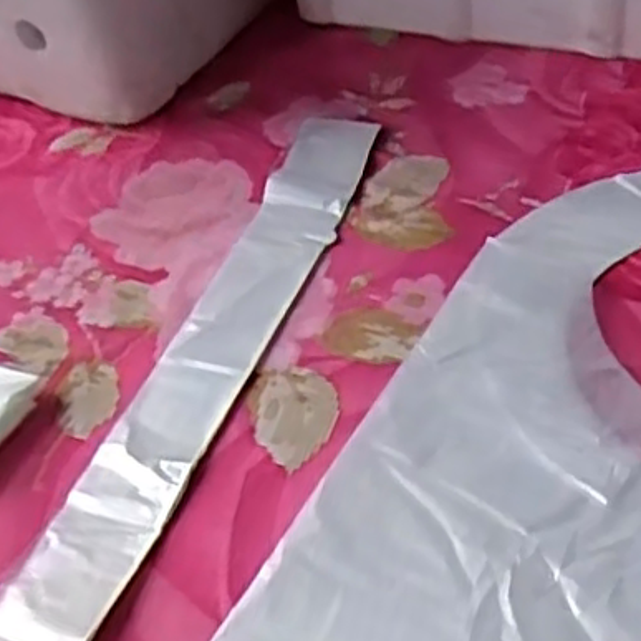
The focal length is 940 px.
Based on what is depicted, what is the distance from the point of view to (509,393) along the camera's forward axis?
18.91 inches

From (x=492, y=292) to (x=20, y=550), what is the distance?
0.880ft

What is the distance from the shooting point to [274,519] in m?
0.462

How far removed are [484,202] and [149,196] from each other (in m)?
0.218

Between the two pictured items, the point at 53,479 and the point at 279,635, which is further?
the point at 53,479

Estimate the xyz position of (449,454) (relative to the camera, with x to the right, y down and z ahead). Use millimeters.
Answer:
(64, 66, 464)

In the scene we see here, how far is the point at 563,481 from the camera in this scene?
0.440 meters

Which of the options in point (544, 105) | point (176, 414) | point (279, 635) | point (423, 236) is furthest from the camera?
point (544, 105)

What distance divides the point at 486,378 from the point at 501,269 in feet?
0.263

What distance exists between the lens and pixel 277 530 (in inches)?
17.99

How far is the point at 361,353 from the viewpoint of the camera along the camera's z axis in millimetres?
522

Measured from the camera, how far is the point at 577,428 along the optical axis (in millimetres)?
455

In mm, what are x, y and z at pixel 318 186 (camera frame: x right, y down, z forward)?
(1, -87, 619)

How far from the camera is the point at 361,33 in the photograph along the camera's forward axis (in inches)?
29.40

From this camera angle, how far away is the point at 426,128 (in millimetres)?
652

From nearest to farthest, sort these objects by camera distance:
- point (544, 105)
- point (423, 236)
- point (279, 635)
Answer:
point (279, 635) → point (423, 236) → point (544, 105)

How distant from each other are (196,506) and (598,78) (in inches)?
16.67

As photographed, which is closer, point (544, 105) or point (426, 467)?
point (426, 467)

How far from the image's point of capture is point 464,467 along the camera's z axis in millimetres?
457

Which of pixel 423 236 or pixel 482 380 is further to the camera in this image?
pixel 423 236

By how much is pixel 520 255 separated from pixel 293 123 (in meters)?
0.215

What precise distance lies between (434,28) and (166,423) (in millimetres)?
390

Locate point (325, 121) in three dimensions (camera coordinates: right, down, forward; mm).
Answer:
(5, -141, 671)
